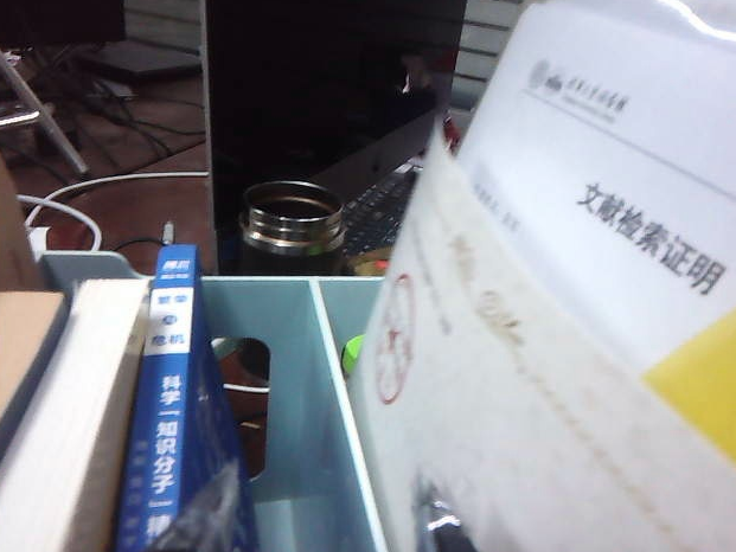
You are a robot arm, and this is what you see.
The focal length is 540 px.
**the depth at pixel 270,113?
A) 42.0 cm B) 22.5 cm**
A) 42.0 cm

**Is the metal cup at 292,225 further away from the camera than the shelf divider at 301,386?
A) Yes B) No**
A) Yes

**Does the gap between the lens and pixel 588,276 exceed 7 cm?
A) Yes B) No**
A) Yes

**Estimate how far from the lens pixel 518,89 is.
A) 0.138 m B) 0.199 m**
B) 0.199 m

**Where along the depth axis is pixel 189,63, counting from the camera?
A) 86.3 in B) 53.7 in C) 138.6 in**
B) 53.7 in

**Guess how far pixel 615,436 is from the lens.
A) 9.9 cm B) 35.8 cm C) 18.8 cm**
A) 9.9 cm

